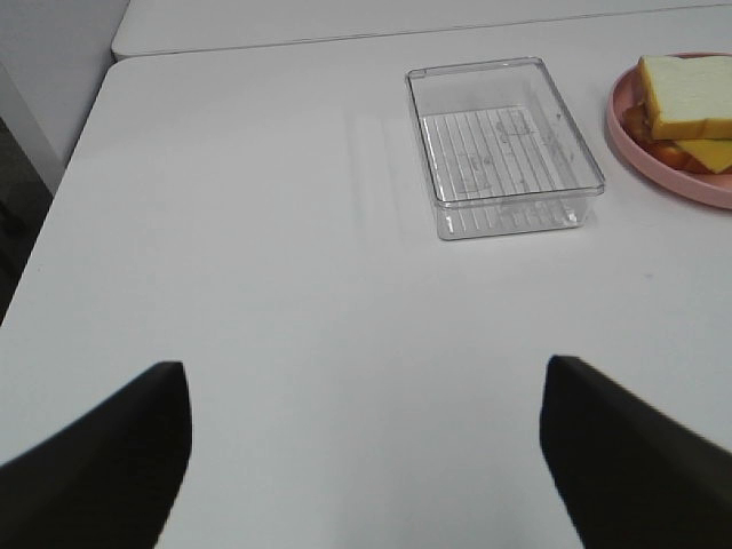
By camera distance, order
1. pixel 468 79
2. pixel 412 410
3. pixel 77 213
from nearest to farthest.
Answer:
pixel 412 410
pixel 77 213
pixel 468 79

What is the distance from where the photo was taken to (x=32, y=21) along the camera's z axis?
54.2 cm

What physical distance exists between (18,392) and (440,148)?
40.5cm

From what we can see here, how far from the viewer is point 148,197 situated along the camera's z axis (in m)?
0.526

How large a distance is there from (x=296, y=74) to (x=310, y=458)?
0.443 meters

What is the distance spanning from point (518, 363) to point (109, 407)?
339mm

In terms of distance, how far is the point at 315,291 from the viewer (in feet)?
1.460

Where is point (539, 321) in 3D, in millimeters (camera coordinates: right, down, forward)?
(129, 53, 417)

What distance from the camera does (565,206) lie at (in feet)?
1.486

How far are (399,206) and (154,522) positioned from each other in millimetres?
416

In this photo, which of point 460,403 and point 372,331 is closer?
point 460,403

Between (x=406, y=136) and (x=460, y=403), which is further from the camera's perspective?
(x=406, y=136)

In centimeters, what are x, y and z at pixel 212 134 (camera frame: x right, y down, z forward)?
(-15.6, -11.9, 58.3)

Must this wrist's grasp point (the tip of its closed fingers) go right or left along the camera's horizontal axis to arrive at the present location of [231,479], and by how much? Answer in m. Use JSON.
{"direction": "left", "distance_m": 0.082}

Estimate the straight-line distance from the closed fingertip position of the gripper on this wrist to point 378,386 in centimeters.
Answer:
27.5

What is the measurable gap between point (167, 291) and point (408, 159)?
0.250 metres

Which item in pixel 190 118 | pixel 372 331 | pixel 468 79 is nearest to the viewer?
pixel 372 331

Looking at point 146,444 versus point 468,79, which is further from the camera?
point 468,79

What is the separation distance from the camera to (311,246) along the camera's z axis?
476mm

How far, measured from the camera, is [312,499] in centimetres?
34.3

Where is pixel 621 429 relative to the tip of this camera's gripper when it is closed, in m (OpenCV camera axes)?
(0.040, -0.003, -0.031)

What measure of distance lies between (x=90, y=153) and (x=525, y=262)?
0.435 metres

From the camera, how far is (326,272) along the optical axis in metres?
0.457

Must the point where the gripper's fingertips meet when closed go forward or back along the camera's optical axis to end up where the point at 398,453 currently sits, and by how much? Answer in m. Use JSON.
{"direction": "forward", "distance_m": 0.237}

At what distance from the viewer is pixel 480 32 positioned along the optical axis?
68.8 cm

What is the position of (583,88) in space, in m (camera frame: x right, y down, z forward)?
(0.232, -0.170, 0.601)

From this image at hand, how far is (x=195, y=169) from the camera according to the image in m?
0.548
